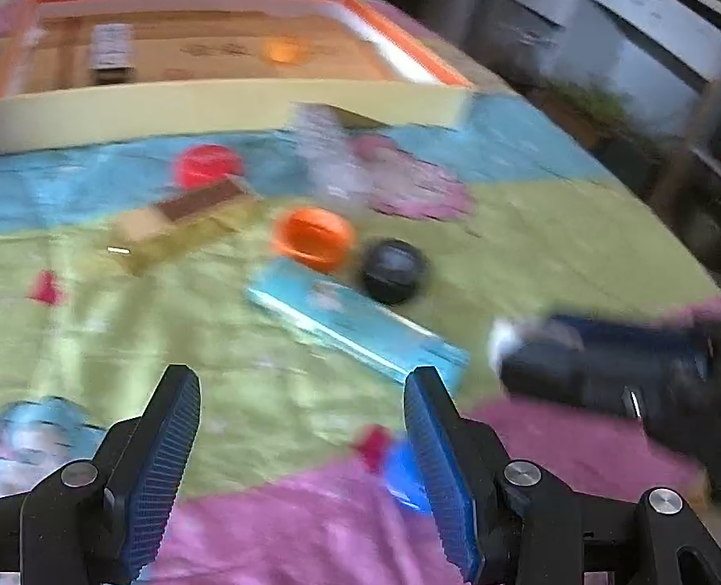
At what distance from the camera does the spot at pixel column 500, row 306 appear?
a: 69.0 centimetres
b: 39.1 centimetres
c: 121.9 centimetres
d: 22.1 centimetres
d
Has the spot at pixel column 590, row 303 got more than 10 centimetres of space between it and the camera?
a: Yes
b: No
a
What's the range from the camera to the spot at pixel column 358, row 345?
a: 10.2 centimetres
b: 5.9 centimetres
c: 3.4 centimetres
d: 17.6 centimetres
d
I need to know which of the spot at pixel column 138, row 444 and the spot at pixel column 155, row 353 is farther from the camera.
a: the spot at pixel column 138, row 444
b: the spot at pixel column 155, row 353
b
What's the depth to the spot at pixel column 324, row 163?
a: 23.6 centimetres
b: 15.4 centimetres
a
